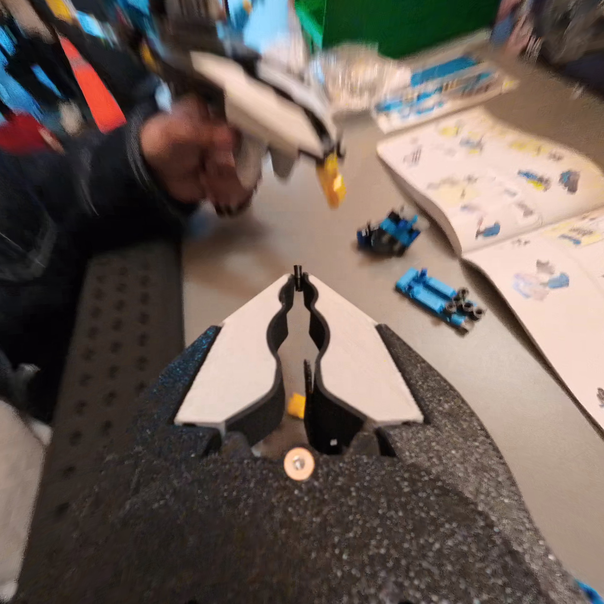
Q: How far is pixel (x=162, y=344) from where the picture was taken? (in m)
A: 0.218
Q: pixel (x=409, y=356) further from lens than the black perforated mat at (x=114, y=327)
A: no
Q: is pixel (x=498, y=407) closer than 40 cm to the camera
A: yes
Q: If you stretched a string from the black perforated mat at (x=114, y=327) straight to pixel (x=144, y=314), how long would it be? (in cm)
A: 2.7
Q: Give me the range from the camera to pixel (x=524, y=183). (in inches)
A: 8.5
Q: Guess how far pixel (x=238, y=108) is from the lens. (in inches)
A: 5.5
